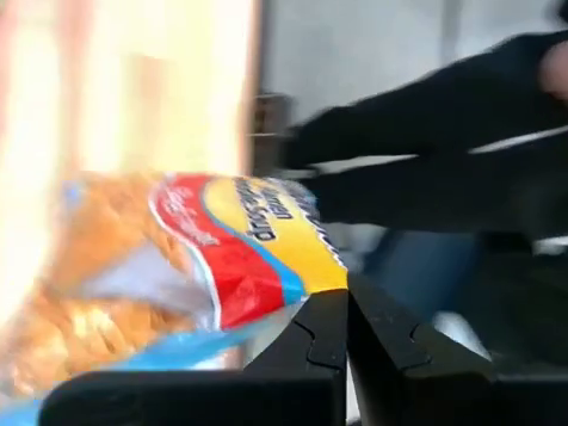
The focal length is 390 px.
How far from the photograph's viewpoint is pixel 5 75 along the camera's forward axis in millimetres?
314

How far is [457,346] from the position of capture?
0.063m

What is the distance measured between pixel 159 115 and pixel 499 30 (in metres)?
2.771

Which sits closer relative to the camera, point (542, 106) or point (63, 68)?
point (63, 68)

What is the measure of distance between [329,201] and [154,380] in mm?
1108

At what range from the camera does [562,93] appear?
23.57 inches

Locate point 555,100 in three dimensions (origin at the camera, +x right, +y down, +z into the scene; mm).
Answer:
(445, -184, 608)

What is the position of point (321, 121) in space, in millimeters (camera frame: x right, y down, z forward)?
(113, -272, 1146)

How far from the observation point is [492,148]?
0.736m

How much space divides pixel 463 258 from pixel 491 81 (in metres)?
0.750

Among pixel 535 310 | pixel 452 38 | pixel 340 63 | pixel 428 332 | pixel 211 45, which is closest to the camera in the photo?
pixel 428 332

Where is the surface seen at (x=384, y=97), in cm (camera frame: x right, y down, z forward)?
(25.1, -28.7, 95.1)

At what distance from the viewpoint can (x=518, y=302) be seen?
1112 mm

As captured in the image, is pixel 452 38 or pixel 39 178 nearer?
pixel 39 178

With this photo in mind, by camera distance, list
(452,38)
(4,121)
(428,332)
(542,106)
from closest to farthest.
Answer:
(428,332) < (4,121) < (542,106) < (452,38)

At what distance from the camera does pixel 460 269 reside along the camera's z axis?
1276mm

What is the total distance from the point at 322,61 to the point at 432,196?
38.10 inches

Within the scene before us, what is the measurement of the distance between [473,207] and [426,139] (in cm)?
18.1

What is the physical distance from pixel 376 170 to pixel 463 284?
56.5cm

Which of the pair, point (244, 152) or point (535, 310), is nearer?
point (244, 152)

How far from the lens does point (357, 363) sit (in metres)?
0.086

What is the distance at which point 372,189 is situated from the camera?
99.4cm

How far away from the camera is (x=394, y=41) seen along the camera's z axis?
72.91 inches
